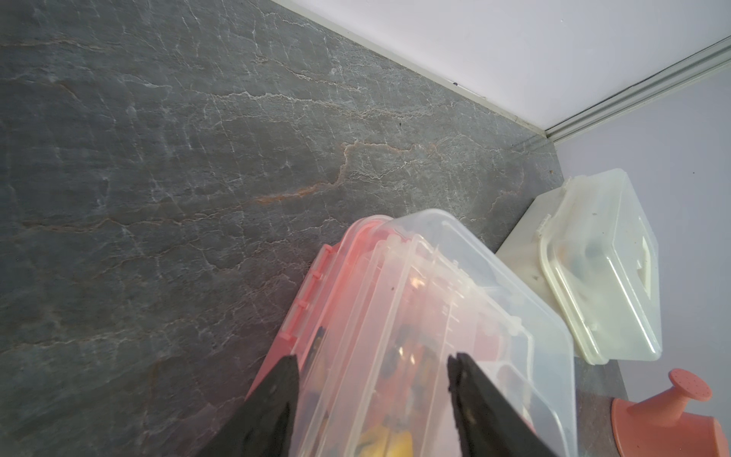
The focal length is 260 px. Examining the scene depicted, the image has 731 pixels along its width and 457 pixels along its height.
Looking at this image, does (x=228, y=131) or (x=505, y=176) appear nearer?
(x=228, y=131)

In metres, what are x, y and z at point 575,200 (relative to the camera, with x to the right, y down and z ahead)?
(0.291, -0.032, 0.359)

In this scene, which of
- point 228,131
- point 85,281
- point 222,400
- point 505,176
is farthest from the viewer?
point 505,176

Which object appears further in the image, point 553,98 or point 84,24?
point 553,98

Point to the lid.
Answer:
[455,285]

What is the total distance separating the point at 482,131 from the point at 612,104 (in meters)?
0.394

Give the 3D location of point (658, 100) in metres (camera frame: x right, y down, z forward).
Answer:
(0.605, -0.243, 0.533)

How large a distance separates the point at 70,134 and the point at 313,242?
0.512 feet

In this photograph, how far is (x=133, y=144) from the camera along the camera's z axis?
0.162 metres

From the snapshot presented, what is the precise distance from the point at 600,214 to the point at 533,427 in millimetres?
229

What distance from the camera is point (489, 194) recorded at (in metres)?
0.396

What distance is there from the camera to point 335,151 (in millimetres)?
250

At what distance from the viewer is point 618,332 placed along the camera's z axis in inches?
10.78

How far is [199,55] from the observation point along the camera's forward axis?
0.198m

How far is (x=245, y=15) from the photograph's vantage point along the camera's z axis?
0.753ft

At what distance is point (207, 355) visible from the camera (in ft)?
0.518

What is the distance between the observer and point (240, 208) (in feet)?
0.619

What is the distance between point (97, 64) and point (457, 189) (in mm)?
353
